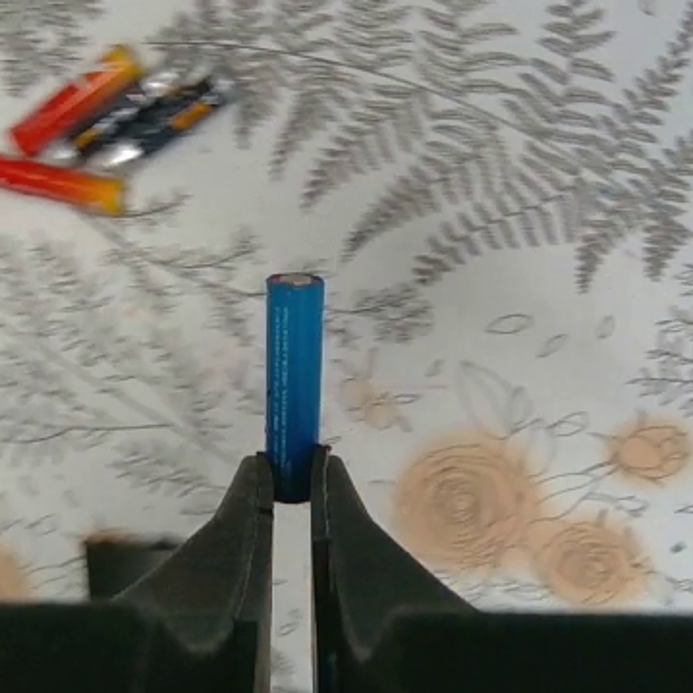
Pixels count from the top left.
[request] Guess how far the blue battery is from the lens.
[A] 26 centimetres
[B] 7 centimetres
[C] 14 centimetres
[D] 4 centimetres
[reply] C
[request] Give the true size of the blue battery along its longest axis.
[A] 1 centimetre
[B] 9 centimetres
[C] 2 centimetres
[D] 4 centimetres
[reply] D
